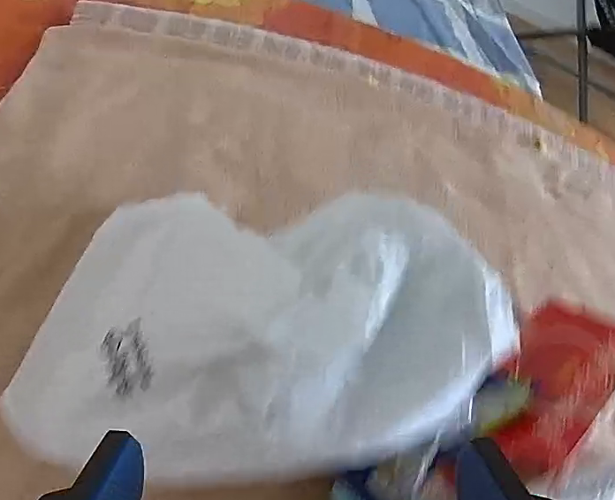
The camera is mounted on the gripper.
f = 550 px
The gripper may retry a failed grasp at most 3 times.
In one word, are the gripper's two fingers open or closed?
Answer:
Open
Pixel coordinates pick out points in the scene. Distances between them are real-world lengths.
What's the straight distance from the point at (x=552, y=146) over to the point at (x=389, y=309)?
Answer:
I'd say 0.366m.
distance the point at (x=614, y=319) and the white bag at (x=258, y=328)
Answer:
Estimated: 0.310m.
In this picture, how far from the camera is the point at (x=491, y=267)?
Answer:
That's 0.345m.
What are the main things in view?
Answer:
White bag, tan cloth, red packet, patterned fabric, gripper tips
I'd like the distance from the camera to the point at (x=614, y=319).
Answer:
0.362m, roughly.
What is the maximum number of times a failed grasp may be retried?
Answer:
A failed grasp may be retried at most 3 times.
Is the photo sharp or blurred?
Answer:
It is blurred, with motion blur especially visible toward the bottom.
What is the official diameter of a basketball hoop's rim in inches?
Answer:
18 inches
